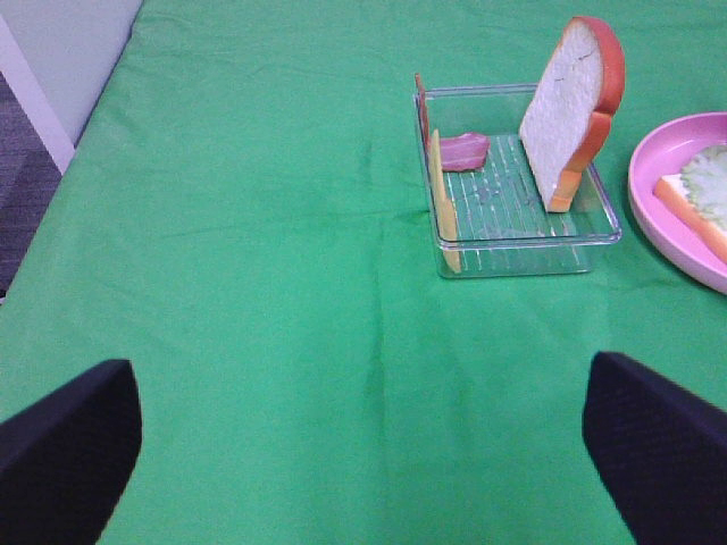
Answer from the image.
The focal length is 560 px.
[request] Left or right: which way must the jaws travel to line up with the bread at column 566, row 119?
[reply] Right, I think.
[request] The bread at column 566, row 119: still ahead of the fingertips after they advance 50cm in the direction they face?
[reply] nope
